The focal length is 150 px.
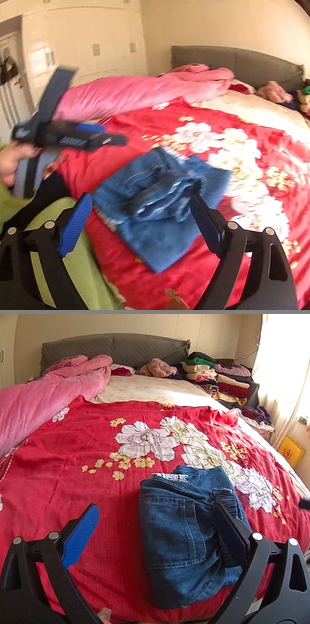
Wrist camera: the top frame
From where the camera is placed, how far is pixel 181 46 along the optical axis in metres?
1.939

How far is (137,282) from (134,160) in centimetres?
22.7

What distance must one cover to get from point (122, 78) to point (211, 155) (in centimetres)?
60.1

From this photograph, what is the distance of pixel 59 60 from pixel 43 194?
7.303 ft

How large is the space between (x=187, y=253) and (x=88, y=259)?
18.4 cm

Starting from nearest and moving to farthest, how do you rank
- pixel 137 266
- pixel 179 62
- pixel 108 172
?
1. pixel 137 266
2. pixel 108 172
3. pixel 179 62

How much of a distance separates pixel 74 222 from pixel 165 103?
29.39 inches

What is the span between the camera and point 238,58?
142.1 centimetres

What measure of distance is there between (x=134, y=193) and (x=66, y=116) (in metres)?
0.589

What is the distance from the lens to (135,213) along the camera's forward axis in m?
0.194

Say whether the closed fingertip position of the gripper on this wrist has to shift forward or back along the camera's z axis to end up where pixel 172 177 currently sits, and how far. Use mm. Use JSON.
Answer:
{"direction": "forward", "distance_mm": 95}

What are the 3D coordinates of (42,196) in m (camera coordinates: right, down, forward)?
(-0.256, 0.098, 0.256)

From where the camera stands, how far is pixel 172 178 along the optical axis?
0.223 metres

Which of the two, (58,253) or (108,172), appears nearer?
(58,253)

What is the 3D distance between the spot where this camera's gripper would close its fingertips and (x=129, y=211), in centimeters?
9.1

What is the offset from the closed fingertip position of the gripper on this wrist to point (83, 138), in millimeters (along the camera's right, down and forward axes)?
(-65, -56, 17)

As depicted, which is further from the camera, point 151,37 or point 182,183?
point 151,37

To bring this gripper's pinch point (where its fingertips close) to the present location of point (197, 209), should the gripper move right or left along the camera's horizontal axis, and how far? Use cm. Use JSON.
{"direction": "right", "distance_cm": 4.2}

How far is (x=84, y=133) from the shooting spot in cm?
14.9

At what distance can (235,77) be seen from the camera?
1552 mm

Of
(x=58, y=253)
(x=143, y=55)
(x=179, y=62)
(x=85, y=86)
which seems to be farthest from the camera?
(x=143, y=55)

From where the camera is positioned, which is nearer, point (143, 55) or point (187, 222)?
point (187, 222)

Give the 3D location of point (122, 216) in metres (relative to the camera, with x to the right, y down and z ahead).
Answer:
(-0.050, 0.094, 0.208)

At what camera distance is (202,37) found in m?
1.714

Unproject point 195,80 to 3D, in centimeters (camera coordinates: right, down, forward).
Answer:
(38.4, -67.9, 119.7)

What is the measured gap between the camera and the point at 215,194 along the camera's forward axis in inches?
9.37

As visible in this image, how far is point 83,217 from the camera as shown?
8.9 cm
